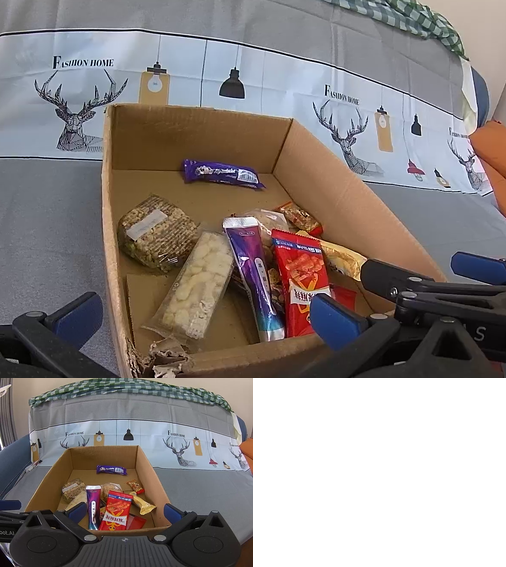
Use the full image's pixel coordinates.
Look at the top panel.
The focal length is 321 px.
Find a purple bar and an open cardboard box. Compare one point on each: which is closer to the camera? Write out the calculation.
Purple bar: at (224, 173), depth ≈ 45.5 cm
Open cardboard box: at (327, 172), depth ≈ 40.0 cm
Comparison: 40.0 < 45.5
Closer: open cardboard box
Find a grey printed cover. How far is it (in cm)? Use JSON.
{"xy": [2, 232], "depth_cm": 33.8}
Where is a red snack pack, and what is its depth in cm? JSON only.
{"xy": [302, 280], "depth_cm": 31.0}
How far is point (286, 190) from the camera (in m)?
0.495
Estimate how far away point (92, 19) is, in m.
0.509
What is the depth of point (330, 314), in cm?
11.7
